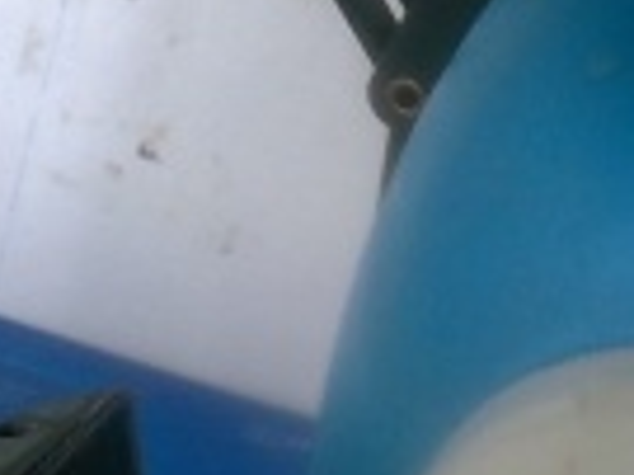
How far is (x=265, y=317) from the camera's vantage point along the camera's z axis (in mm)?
385

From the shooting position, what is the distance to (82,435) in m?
0.105

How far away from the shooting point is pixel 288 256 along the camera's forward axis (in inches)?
14.99

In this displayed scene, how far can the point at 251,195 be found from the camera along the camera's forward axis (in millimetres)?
380

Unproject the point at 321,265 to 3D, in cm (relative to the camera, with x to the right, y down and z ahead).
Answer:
(0.3, 1.1, 37.9)

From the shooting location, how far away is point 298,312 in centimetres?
38.4

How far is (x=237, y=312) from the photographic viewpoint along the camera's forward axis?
0.387m

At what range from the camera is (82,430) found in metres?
0.106

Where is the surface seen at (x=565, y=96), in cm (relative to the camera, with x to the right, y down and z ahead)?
(1.7, -1.0, 6.9)

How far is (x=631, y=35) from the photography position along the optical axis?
0.073 meters

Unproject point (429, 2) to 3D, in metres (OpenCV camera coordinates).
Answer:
(0.012, -0.023, 0.104)

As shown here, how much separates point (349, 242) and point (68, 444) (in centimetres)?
27.6

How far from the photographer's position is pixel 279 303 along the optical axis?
38.4cm
